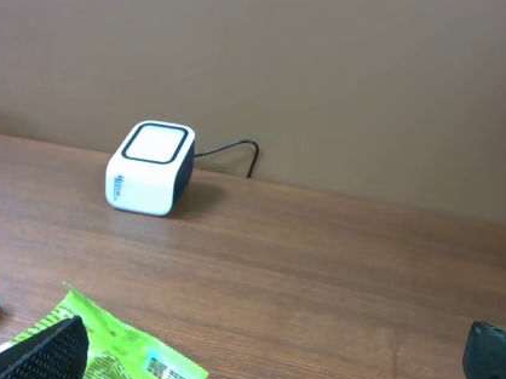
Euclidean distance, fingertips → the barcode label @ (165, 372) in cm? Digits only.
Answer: 20.4
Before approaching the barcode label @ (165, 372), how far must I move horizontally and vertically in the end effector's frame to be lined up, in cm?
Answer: 7.6 left / 14.8 down
